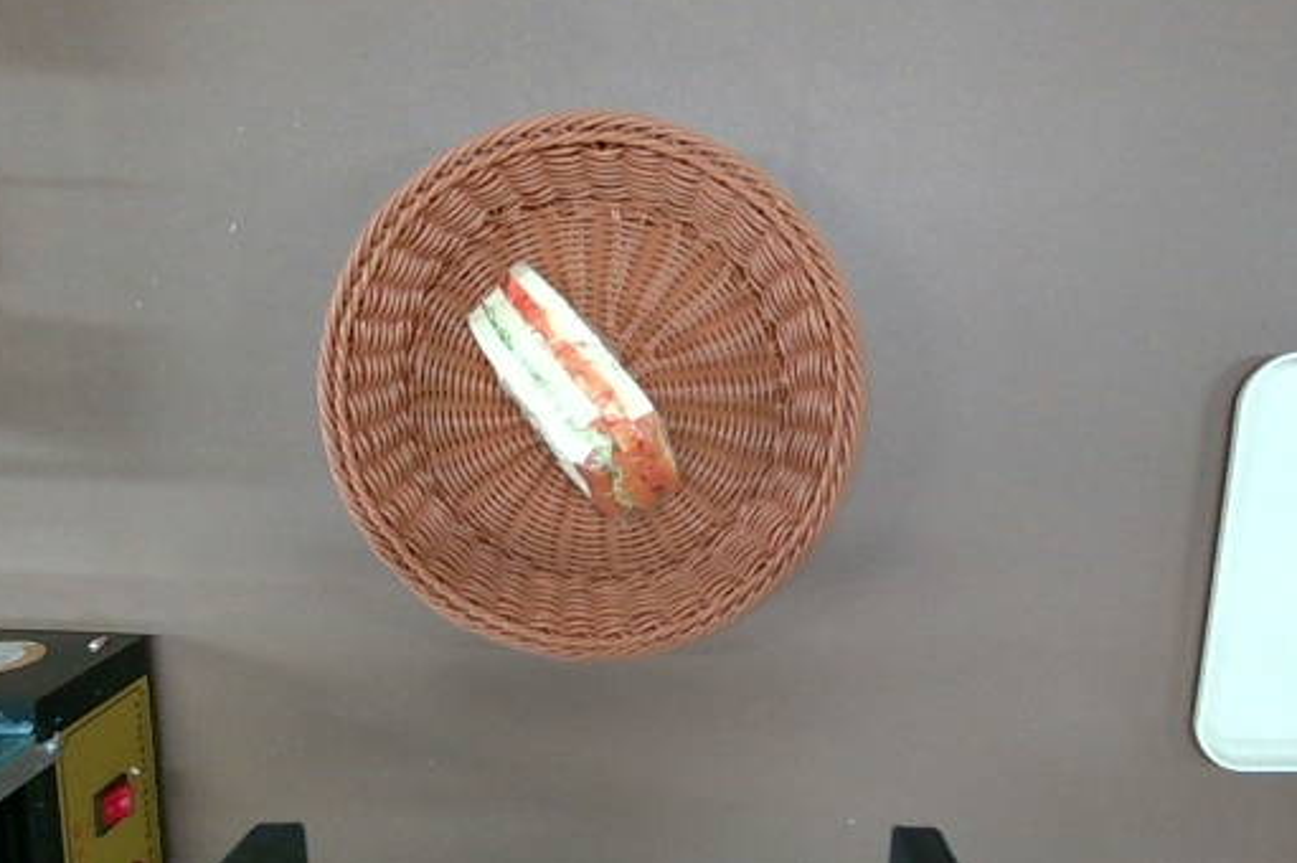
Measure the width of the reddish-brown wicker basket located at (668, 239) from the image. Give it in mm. roughly 290 mm
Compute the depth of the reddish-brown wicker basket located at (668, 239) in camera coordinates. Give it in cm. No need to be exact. roughly 55 cm
